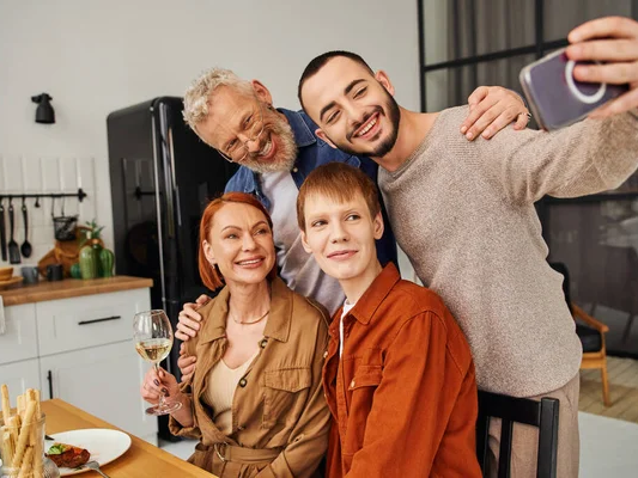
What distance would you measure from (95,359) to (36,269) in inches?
27.2

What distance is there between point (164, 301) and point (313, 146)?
1.81m

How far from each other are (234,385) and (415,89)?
4791mm

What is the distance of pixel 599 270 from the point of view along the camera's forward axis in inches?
197

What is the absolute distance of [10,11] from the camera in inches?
136

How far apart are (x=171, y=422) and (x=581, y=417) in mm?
2888

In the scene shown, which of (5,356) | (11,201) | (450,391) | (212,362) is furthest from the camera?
(11,201)

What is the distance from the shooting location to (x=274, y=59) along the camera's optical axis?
183 inches

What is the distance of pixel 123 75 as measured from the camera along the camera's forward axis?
12.7 ft

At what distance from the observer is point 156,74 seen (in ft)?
13.1

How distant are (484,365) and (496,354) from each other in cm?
4

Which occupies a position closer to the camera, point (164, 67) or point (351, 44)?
point (164, 67)

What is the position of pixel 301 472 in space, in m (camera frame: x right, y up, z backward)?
(-0.04, -0.59, -1.53)

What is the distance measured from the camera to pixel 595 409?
387cm

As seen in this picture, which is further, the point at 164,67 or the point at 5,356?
the point at 164,67

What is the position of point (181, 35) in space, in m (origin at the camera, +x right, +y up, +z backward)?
(-0.92, 1.37, -4.10)

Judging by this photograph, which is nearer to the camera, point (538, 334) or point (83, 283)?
point (538, 334)

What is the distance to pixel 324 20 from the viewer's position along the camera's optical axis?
5035 mm

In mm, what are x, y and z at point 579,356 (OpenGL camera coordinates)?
(626, -283, -1459)

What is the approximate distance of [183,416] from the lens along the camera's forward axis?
1.69 m

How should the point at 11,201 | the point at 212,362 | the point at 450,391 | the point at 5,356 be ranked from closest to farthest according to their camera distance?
1. the point at 450,391
2. the point at 212,362
3. the point at 5,356
4. the point at 11,201

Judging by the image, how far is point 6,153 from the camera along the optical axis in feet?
11.3

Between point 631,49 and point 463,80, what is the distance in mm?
5212
